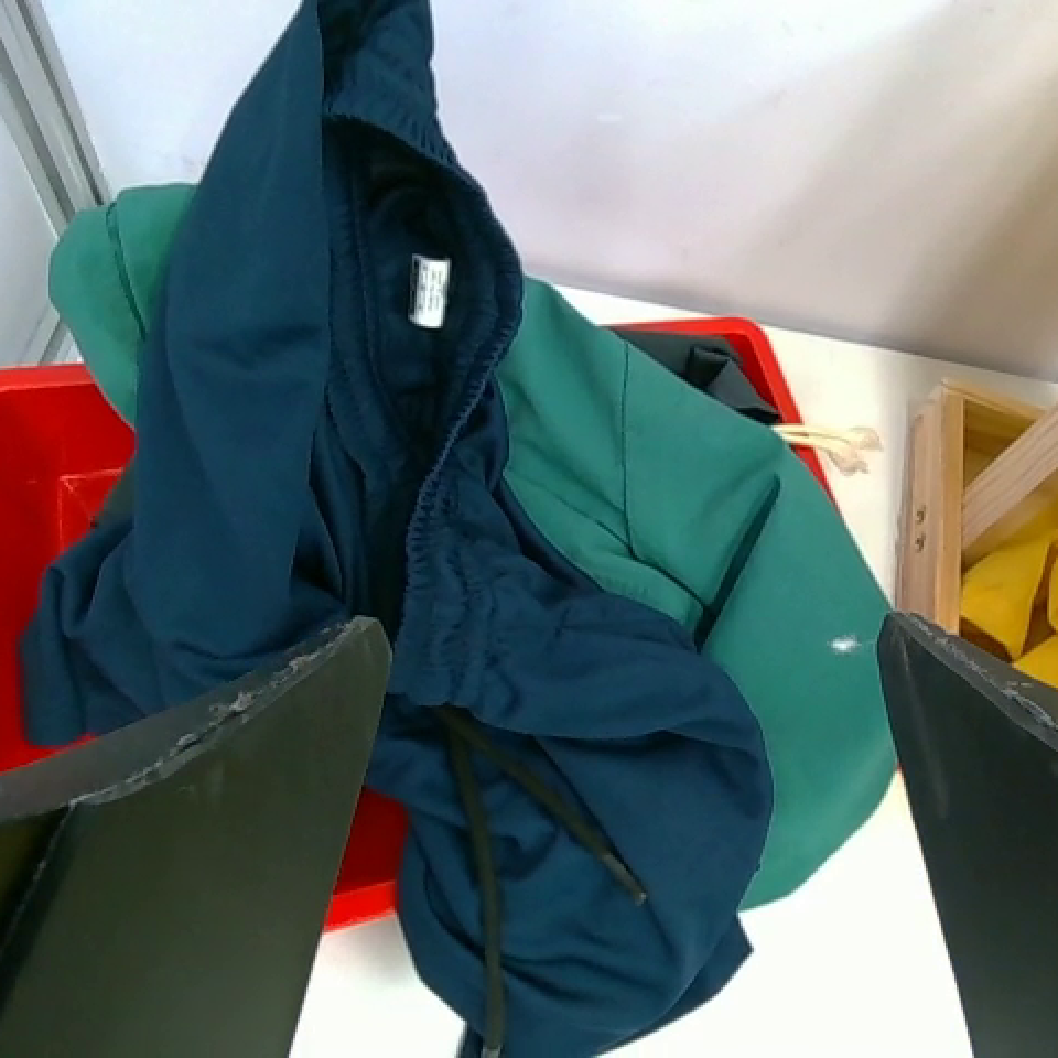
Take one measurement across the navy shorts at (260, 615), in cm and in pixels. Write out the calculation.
Real size ≈ 23.7 cm
Edges: (27, 722), (515, 499)
Size in pixels = √((515 - 27)² + (722 - 499)²) = 537 px
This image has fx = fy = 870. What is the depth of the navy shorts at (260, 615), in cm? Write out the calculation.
Distance from the camera = focal length × real size / size in pixels = 870 × 23.7 / 537 = 38.4 cm
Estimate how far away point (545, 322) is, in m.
0.411
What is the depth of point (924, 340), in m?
0.671
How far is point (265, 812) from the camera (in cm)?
10.4
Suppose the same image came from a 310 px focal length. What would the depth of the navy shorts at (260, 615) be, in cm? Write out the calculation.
Distance from the camera = focal length × real size / size in pixels = 310 × 23.7 / 537 = 13.7 cm
